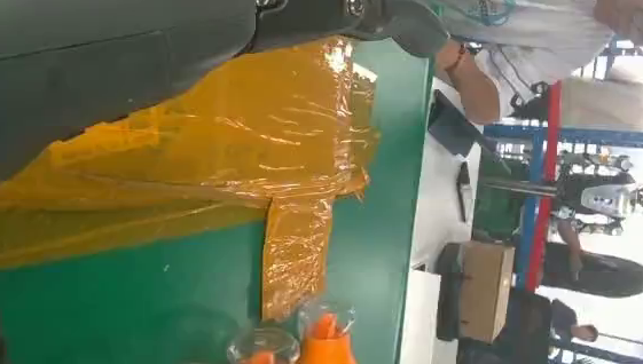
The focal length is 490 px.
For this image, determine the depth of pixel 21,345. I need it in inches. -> around 10.4in
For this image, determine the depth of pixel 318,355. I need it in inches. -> around 18.9in
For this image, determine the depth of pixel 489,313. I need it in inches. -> around 41.8in
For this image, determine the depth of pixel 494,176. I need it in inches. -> around 87.5in
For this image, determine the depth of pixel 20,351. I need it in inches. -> around 10.4in
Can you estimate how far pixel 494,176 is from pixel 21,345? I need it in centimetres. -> around 217.8cm
